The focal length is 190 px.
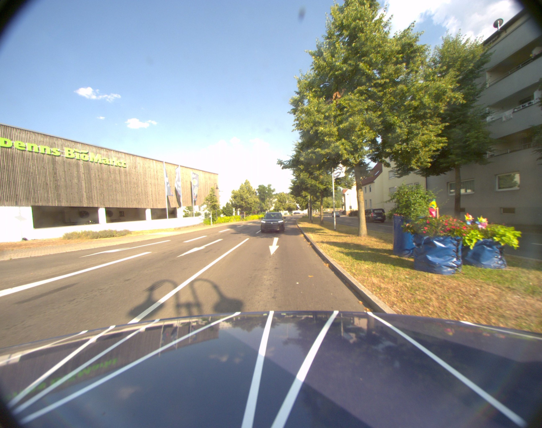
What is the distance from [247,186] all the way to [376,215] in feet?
84.9

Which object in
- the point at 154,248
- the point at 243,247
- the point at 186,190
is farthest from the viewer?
the point at 186,190

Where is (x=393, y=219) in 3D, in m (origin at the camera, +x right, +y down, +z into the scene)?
(3.60, 0.09, 5.63)

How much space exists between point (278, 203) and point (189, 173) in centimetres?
4816

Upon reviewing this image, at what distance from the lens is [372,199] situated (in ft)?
120

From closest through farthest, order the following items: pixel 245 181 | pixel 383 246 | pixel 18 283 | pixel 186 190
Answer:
1. pixel 18 283
2. pixel 383 246
3. pixel 186 190
4. pixel 245 181

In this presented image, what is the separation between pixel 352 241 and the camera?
30.0 feet

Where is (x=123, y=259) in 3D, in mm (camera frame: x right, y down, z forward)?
(-5995, 1732, 7668)

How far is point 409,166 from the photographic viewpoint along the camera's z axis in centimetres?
795

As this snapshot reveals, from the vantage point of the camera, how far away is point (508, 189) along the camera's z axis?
46.5 ft

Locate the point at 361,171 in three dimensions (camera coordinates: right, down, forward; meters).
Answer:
(5.17, -2.57, 11.05)

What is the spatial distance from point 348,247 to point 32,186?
885 inches

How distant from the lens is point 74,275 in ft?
18.8

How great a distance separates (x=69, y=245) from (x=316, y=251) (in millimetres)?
14755

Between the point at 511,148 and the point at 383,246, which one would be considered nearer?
the point at 383,246

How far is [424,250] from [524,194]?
17047 mm

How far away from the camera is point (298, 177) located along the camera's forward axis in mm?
19824

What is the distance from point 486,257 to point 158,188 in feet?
90.8

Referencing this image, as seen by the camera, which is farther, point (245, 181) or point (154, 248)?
point (245, 181)

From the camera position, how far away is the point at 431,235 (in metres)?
3.95

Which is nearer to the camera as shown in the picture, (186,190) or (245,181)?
(186,190)

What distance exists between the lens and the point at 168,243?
38.6 feet

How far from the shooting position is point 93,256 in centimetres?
833
